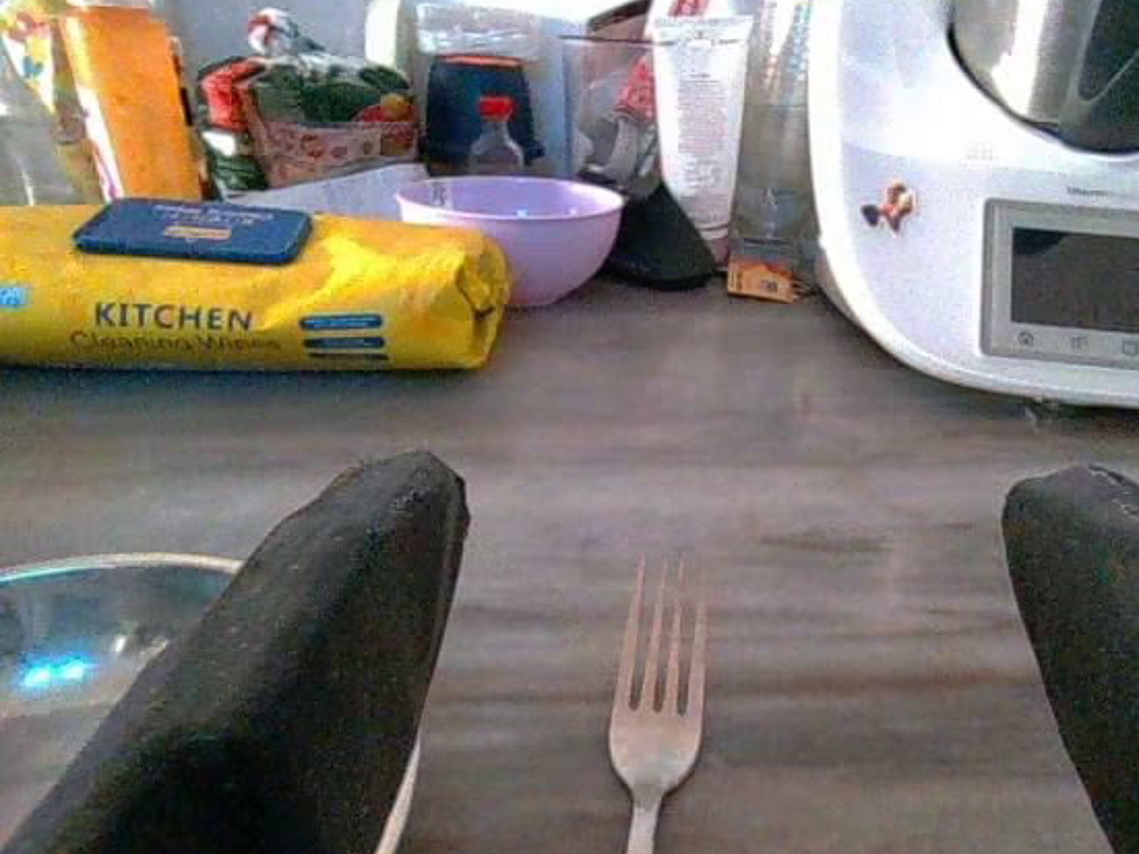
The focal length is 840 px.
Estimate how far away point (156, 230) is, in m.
0.372
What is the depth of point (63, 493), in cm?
28.9
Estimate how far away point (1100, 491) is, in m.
0.090
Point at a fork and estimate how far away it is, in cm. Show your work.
Pixel: (650, 755)
Endpoints: (610, 764), (692, 769)
Apparent span = √((692 - 610)² + (769 - 764)²) = 82 px
Physical span ≈ 1.9 cm
Distance from the camera = focal length × physical span / apparent span = 840 × 1.9 / 82 = 19.5 cm
